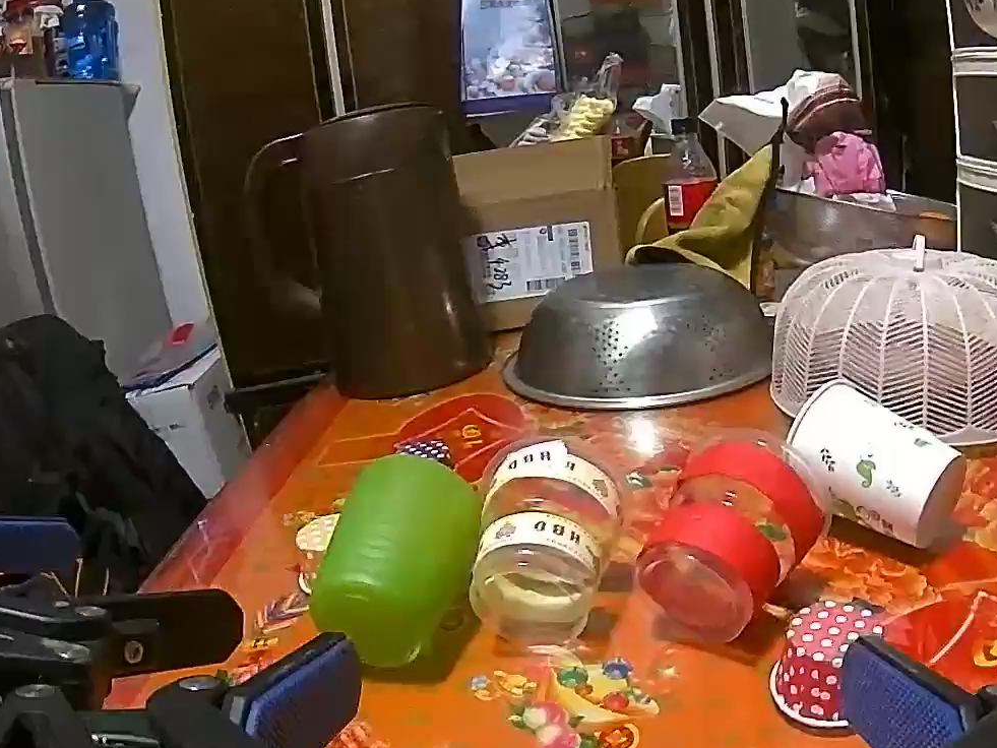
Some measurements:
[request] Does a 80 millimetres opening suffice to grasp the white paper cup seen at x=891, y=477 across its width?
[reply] Yep.
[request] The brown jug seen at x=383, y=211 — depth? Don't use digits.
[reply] Six hundred seven millimetres.
